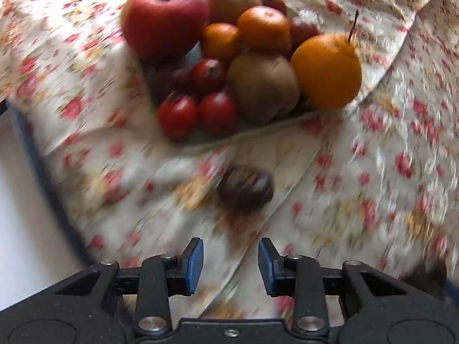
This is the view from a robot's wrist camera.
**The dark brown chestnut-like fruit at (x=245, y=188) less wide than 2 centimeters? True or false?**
false

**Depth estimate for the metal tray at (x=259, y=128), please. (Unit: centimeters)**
~21.9 centimeters

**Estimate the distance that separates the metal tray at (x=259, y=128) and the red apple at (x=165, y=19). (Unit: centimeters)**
~11.5 centimeters

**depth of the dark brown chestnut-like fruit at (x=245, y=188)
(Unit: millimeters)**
~186 millimeters

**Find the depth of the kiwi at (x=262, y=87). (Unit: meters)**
~0.192 meters

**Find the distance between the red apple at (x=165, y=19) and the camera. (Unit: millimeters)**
~163 millimeters

